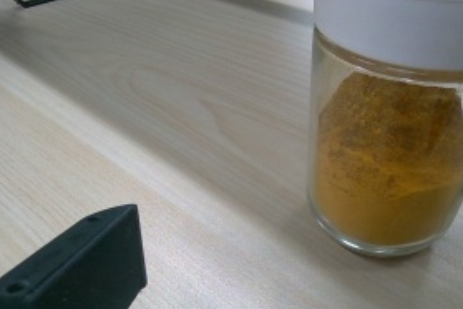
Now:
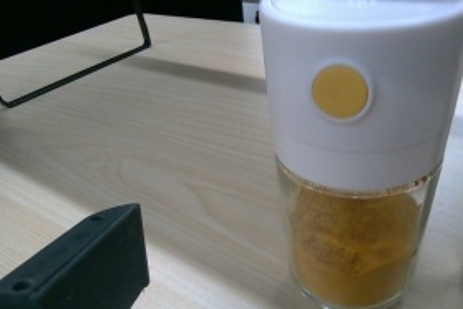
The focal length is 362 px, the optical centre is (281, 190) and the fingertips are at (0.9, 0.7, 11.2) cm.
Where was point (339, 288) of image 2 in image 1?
[365, 215]
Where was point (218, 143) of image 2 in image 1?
[241, 65]
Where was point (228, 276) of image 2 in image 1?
[235, 197]
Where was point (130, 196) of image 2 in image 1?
[139, 106]
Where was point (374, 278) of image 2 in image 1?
[410, 207]
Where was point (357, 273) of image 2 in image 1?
[392, 196]
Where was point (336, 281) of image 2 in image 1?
[363, 205]
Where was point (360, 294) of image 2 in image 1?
[389, 227]
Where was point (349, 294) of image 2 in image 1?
[375, 225]
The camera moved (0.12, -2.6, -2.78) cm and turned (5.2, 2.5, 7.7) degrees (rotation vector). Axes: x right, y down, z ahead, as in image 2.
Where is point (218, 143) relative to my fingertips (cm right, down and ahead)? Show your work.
Match in image 1: (241, 65)
Lens distortion: small
Without the rotation = (241, 65) rotated by (-5.2, -2.5, -7.7) degrees = (212, 107)
Disparity in y = 107 − 143 = -36 px
Pixels from centre = 107 − 190 = -83 px
Depth = (focal length × move down − pixels from centre × move ahead) / disparity = (362 × (-2.6) − (-83) × (-2.78)) / (-36) = (-941.2 − 230.74) / (-36) = -1171.94 / (-36) = 32.6 cm
Right of the camera = (x − centre x) × depth / focal length = (218 − 281) × 32.6 / 362 = -5.7 cm
Down from the camera = (y − centre y) × depth / focal length = (143 − 190) × 32.6 / 362 = -4.2 cm
From the fingertips = (right, down, depth) − fingertips = (-5.7, -4.2, 32.6) − (0.9, 0.7, 11.2) = (-6.6, -4.9, 21.4) cm
Is that point where the fingertips would close? no
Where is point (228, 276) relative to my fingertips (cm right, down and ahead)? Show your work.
Match in image 1: (235, 197)
Lens distortion: small
Without the rotation = (235, 197) rotated by (-5.2, -2.5, -7.7) degrees = (222, 237)
Disparity in y = 237 − 276 = -39 px
Pixels from centre = 237 − 190 = 47 px
Depth = (focal length × move down − pixels from centre × move ahead) / disparity = (362 × (-2.6) − 47 × (-2.78)) / (-39) = (-941.2 − (-130.66)) / (-39) = -810.54 / (-39) = 20.8 cm
Right of the camera = (x − centre x) × depth / focal length = (228 − 281) × 20.8 / 362 = -3.0 cm
Down from the camera = (y − centre y) × depth / focal length = (276 − 190) × 20.8 / 362 = 4.9 cm
From the fingertips = (right, down, depth) − fingertips = (-3.0, 4.9, 20.8) − (0.9, 0.7, 11.2) = (-3.9, 4.2, 9.6) cm
Is that point where the fingertips would close? no
